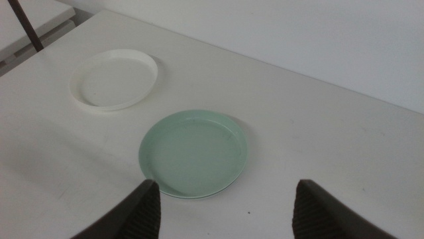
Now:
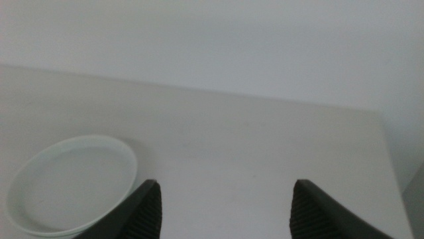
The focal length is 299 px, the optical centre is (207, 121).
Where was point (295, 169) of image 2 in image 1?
[415, 192]
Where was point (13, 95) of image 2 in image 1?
[142, 46]
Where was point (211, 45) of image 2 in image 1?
[351, 32]
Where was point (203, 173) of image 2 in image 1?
[311, 170]
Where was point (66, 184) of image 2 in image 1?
[182, 146]
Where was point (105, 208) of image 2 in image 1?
[214, 179]
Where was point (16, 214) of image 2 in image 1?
[141, 163]
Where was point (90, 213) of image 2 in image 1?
[201, 180]
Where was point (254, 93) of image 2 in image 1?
[384, 92]
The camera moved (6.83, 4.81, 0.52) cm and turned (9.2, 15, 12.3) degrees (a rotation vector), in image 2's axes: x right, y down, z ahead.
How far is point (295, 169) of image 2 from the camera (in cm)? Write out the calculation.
Same point in image 1: (415, 192)
Lens distortion: small
With the camera's turn undone = (415, 192) rotated by (-9.2, -15, -12.3) degrees = (334, 197)
Shift in x = 334 - 295 = 39 px
Pixels from centre = 334 - 207 = 127 px
Depth = (focal length * move right - pixels from centre * move ahead) / shift = (299 * 6.83 - 127 * 0.52) / 39 = (2042.17 - 66.04) / 39 = 1976.13 / 39 = 50.7 cm
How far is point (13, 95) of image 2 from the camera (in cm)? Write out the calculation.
Same point in image 1: (142, 46)
Lens distortion: small
With the camera's turn undone = (142, 46) rotated by (-9.2, -15, -12.3) degrees = (45, 116)
Shift in x = 45 - 13 = 32 px
Pixels from centre = 45 - 207 = -162 px
Depth = (focal length * move right - pixels from centre * move ahead) / shift = (299 * 6.83 - (-162) * 0.52) / 32 = (2042.17 - (-84.24)) / 32 = 2126.41 / 32 = 66.5 cm
